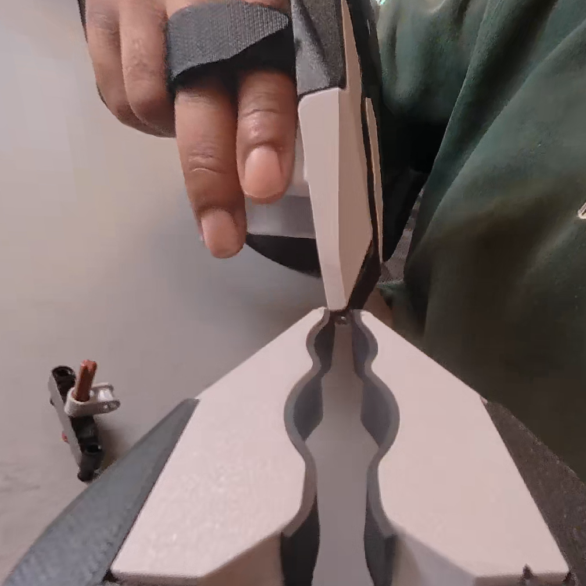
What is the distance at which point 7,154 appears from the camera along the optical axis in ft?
0.940

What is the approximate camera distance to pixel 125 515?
0.233 feet

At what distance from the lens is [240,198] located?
16.3 cm

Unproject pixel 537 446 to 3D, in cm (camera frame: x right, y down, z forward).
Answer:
(4.5, 2.9, 7.7)

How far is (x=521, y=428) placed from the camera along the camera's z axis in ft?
0.269

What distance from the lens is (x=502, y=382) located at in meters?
0.237

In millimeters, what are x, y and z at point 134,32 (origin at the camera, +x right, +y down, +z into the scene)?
(-51, -84, 180)

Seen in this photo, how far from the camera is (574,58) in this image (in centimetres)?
26.9

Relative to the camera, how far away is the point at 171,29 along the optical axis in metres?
0.163

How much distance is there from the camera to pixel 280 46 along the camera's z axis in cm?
15.5

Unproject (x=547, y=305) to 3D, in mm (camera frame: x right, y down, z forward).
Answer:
(132, 9, 228)

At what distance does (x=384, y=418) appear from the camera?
9.5 cm
